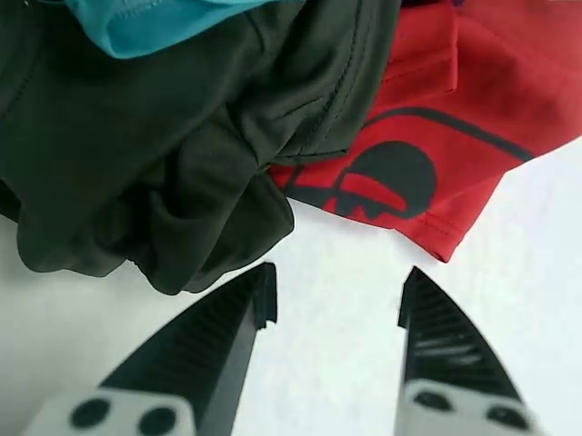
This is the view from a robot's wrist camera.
- Can you tell if the spot at x=557, y=269 is closer to the camera than the black shirt at x=165, y=154? Yes or no?
- No
- Can you tell if the spot at x=406, y=196 is closer to the camera than the spot at x=322, y=45? Yes or no?
- No
- Can you tell if the spot at x=230, y=124 is closer to the camera than the spot at x=433, y=299? Yes or no?
- No
- From the spot at x=433, y=299, how far is the spot at x=311, y=183? Roughly is fine.
- 3 inches
- What is the distance between the camera and the spot at x=311, y=183? Roughly is fine.
- 7 inches
- Give me the range from the camera to the spot at x=31, y=375. Roughly is fine.
- 8 inches
